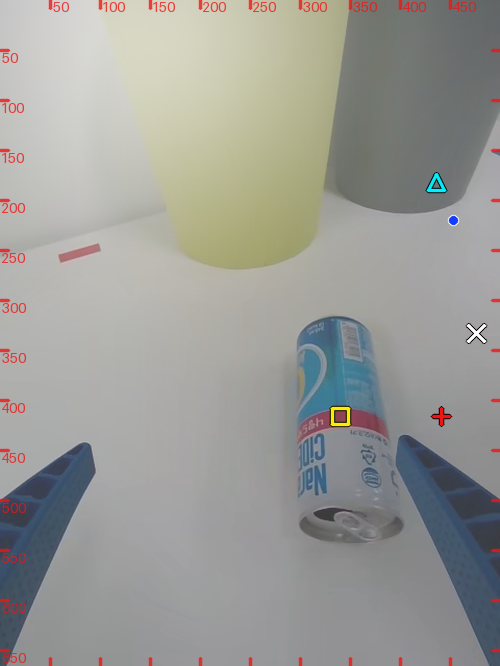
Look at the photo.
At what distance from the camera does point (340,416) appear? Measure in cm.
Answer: 22.4
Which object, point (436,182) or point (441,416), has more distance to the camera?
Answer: point (436,182)
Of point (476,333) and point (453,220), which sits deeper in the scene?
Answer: point (453,220)
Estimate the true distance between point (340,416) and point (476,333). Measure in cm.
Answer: 16.8
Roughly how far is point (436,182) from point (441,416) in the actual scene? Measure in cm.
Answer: 27.0
